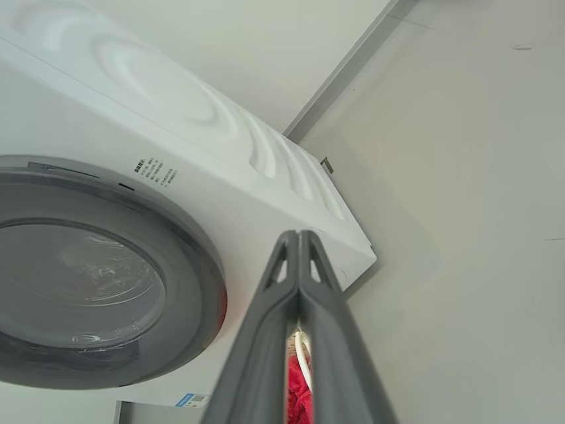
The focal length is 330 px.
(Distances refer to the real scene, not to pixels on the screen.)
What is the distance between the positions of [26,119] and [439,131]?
648mm

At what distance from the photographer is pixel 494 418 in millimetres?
354

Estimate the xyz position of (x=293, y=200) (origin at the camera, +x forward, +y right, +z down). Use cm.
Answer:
(53.4, 1.4, -1.9)

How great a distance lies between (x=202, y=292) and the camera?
0.486 metres

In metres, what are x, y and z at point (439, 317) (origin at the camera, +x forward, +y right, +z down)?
(0.467, 0.229, 0.155)

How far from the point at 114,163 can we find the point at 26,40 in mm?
173

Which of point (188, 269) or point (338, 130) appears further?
point (338, 130)

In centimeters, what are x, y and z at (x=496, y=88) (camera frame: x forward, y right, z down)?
(56.8, 36.6, -21.3)

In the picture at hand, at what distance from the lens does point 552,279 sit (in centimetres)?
37.4

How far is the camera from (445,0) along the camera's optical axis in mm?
816

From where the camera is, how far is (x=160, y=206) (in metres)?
0.433

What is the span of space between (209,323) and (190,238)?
0.163m

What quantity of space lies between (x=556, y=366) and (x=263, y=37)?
88.4cm

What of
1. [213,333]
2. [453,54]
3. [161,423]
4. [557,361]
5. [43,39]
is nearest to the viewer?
[557,361]

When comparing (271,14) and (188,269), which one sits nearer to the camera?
(188,269)

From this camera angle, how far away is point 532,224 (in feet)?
1.378

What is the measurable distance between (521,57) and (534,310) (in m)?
0.432

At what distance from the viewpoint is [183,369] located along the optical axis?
0.611m

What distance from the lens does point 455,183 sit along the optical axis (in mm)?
551

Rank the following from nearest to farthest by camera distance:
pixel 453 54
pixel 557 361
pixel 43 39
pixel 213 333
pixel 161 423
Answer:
1. pixel 557 361
2. pixel 43 39
3. pixel 213 333
4. pixel 453 54
5. pixel 161 423

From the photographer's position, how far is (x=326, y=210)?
600 millimetres

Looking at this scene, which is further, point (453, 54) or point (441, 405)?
point (453, 54)

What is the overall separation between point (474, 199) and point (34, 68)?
60.5 centimetres
